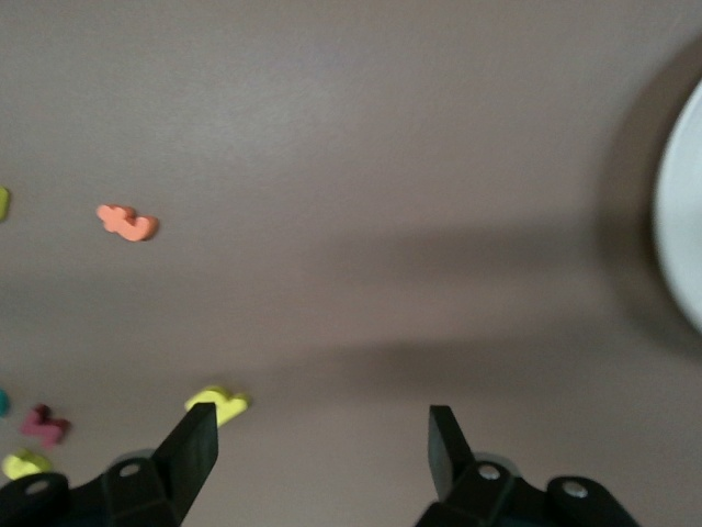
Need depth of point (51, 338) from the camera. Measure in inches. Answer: 10.8
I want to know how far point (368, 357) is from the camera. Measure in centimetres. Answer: 26.0
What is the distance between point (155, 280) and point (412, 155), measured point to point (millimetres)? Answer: 172
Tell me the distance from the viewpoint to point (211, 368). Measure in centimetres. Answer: 26.9
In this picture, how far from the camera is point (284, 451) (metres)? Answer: 0.278
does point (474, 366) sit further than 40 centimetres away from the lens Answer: No
